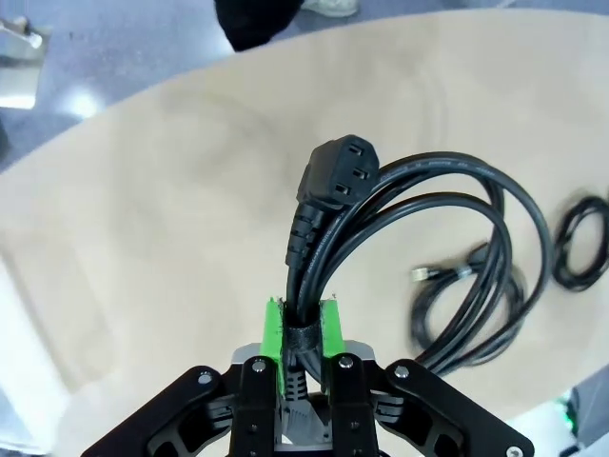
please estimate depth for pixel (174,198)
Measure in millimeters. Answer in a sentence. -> The distance from the camera to pixel (174,198) is 343 millimeters.
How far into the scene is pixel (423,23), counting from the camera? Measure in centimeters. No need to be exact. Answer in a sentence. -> The camera is separated from pixel (423,23) by 30 centimeters.
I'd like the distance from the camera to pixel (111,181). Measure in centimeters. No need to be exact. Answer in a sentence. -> Pixel (111,181) is at a depth of 34 centimeters.
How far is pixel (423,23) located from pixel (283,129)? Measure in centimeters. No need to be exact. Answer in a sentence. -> The vector from pixel (423,23) to pixel (283,129) has a length of 19 centimeters.
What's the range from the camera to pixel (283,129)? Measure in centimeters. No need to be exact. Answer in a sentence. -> The z-distance from the camera to pixel (283,129) is 33 centimeters.
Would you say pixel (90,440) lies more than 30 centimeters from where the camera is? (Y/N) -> Y.
